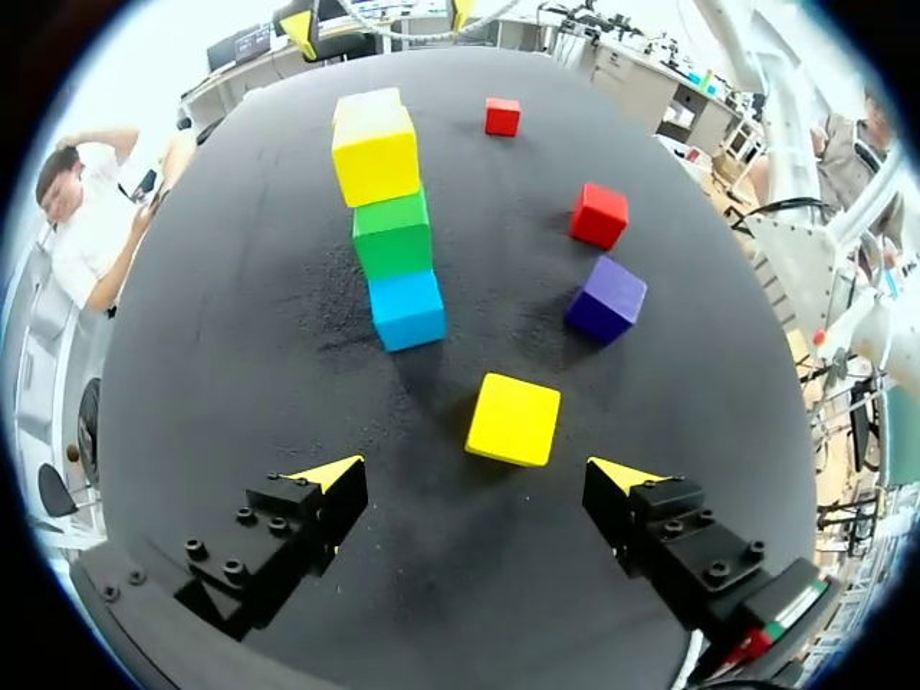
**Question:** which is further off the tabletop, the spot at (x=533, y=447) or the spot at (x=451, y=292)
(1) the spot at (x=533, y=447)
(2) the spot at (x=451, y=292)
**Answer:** (1) the spot at (x=533, y=447)

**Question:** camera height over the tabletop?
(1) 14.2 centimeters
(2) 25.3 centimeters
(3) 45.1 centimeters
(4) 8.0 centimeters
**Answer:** (1) 14.2 centimeters

